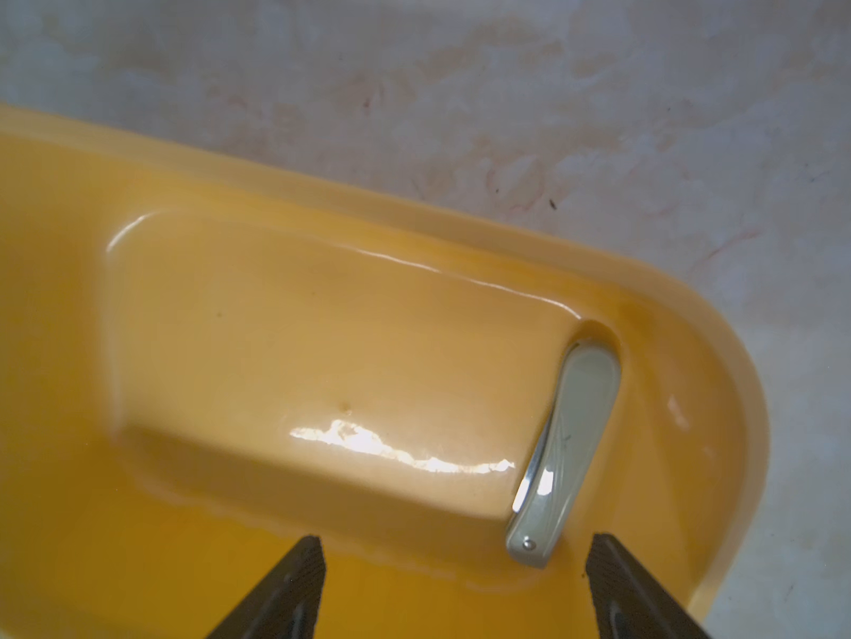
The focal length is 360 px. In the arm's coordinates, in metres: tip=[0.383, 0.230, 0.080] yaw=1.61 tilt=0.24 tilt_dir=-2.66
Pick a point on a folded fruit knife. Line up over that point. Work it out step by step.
Folded fruit knife: pixel (568, 443)
Going straight down, the gripper lands at: (476, 423)
Offset right in the image: about 0.036 m
Offset up in the image: about 0.001 m
Image right, in the arm's axes = (cos(yaw), sin(yaw)) = (cos(1.61), sin(1.61)) = (-0.039, 0.999)
Image up, in the arm's axes = (-sin(yaw), cos(yaw)) = (-0.999, -0.039)
Move = offset right * image right + offset up * image up = 0.036 * (-0.039, 0.999) + 0.001 * (-0.999, -0.039) = (-0.002, 0.036) m
Goal = tip + move = (0.383, 0.230) + (-0.002, 0.036) = (0.381, 0.266) m
Distance to move = sqrt((-0.002)^2 + 0.036^2) = 0.036 m
Lined up before the move (within 0.02 m)? 0.036 >= 0.02, so no
